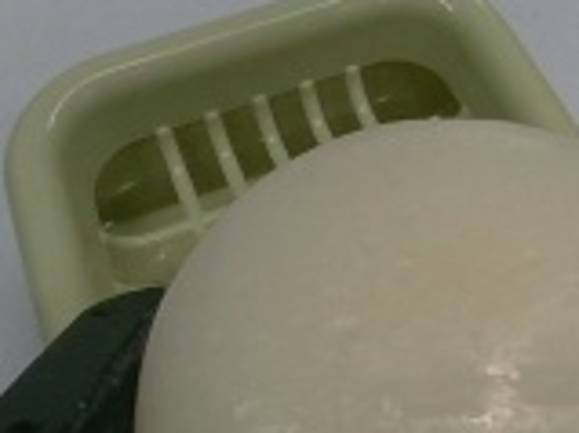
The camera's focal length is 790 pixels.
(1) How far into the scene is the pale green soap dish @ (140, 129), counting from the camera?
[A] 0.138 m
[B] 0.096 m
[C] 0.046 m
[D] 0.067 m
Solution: [A]
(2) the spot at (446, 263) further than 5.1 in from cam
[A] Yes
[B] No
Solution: [B]
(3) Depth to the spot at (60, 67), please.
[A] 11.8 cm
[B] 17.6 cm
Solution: [B]
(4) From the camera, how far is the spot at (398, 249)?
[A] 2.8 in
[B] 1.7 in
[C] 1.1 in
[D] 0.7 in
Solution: [A]
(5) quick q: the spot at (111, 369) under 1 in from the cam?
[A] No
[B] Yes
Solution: [A]
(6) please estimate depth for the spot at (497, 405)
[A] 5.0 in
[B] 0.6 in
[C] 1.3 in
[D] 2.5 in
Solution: [D]
